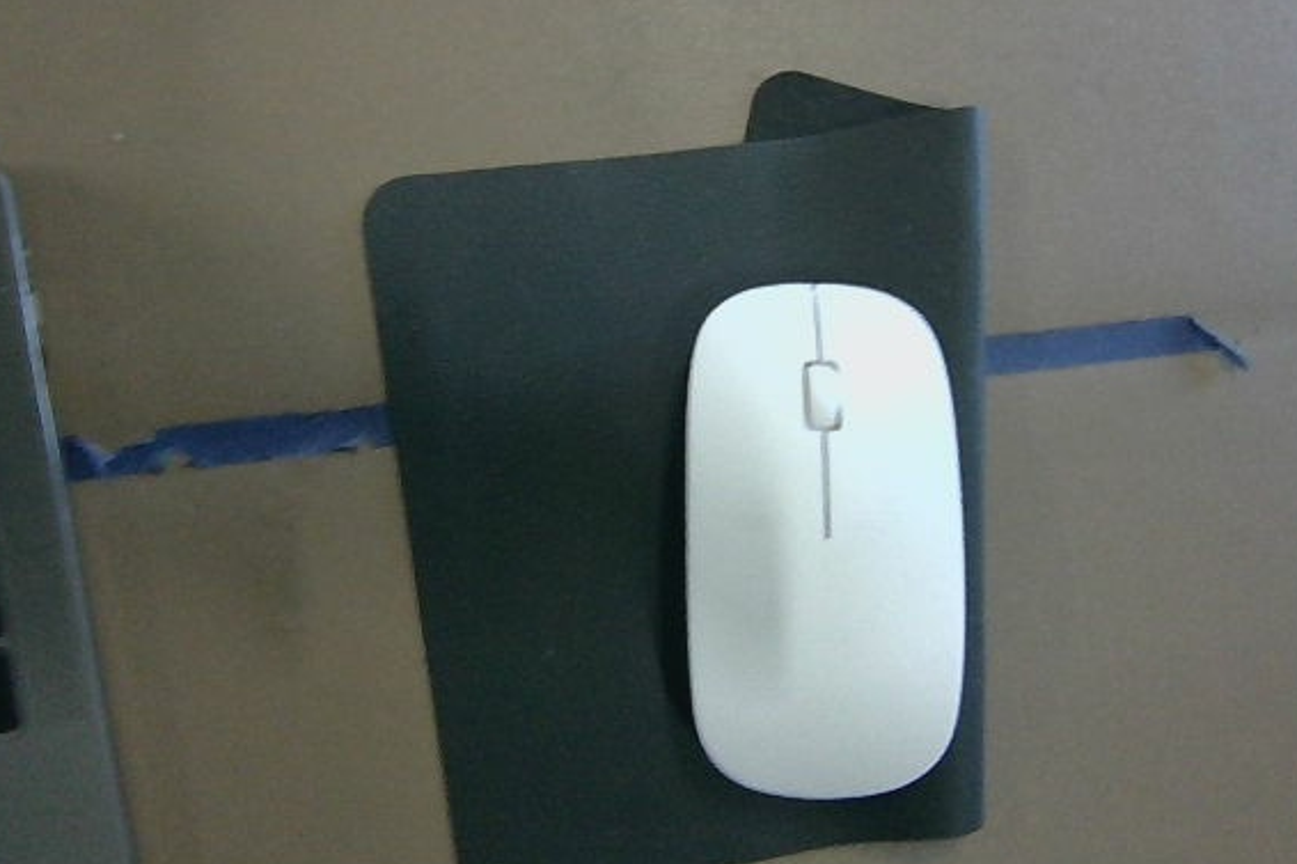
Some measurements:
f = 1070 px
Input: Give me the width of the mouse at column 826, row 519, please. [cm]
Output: 6.0 cm
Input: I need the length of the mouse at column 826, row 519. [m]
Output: 0.110 m
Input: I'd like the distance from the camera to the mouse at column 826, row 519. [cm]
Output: 22.4 cm
